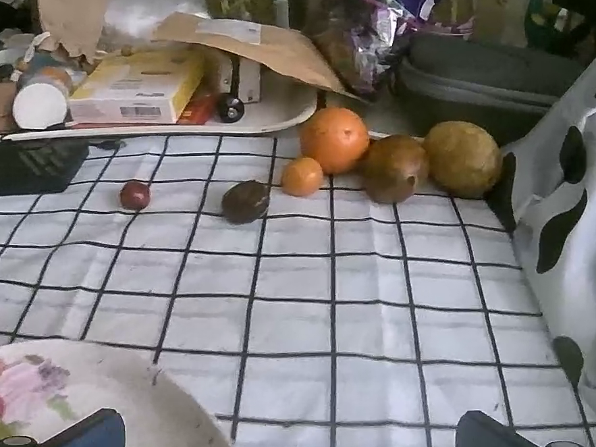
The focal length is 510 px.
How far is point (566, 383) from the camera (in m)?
0.25
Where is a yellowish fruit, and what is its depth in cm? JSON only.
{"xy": [462, 158], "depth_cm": 34.4}
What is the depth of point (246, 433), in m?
0.23
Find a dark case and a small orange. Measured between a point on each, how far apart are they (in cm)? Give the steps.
Dark case: pixel (488, 82), depth ≈ 35.5 cm
Small orange: pixel (302, 175), depth ≈ 35.5 cm
Offset in the image plane ≈ 16.9 cm
Depth offset = 35.5 − 35.5 = 0.0 cm
Distance = √(offset in the image plane² + depth offset²) = √(16.9² + 0.0²) = 16.9 cm
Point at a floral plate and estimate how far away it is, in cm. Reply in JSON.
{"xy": [191, 433], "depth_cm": 20.5}
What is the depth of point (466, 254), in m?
0.32
